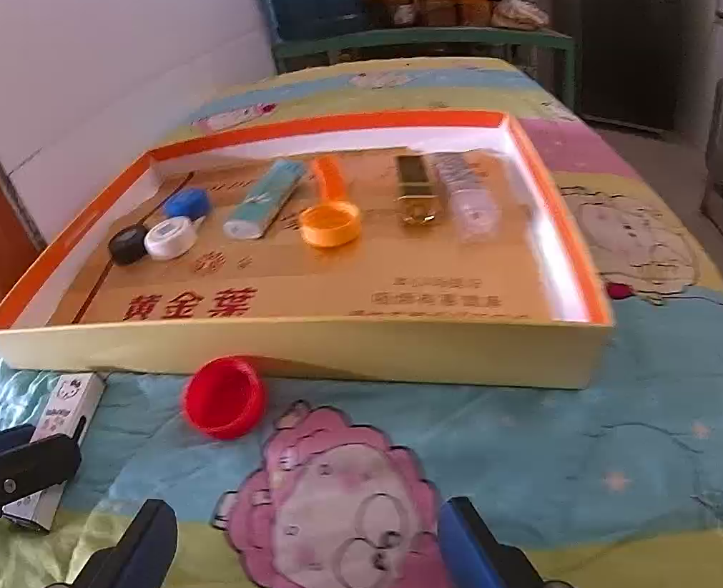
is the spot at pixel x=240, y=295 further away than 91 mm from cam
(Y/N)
Y
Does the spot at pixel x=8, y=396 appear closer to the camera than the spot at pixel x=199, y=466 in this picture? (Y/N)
N
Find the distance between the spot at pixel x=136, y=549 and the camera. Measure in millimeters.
About 75 mm
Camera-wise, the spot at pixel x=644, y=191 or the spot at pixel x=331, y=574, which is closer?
The spot at pixel x=331, y=574
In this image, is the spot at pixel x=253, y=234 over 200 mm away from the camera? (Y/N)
Y
